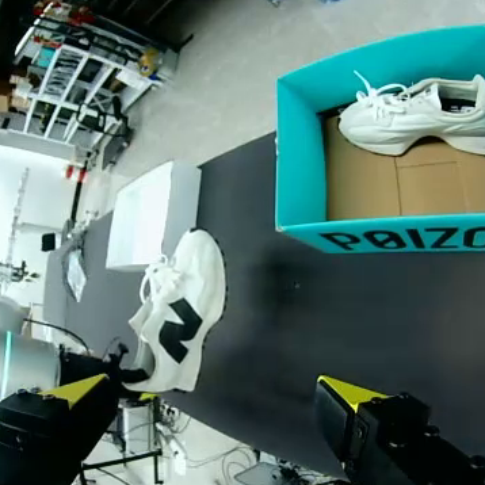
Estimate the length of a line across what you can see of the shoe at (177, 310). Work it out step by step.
Physical size ≈ 28.7 cm
Edge pixels: (152, 391), (203, 230)
Apparent size = √((203 − 152)² + (391 − 230)²) = 169 px
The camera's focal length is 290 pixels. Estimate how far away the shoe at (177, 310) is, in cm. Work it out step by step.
Depth = focal length × physical size ÷ apparent size = 290 × 28.7 ÷ 169 = 49.2 cm
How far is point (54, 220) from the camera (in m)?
4.210
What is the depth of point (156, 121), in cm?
284.8
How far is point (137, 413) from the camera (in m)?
2.008
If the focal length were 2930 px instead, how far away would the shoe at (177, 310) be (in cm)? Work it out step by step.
Depth = focal length × physical size ÷ apparent size = 2930 × 28.7 ÷ 169 = 497.6 cm
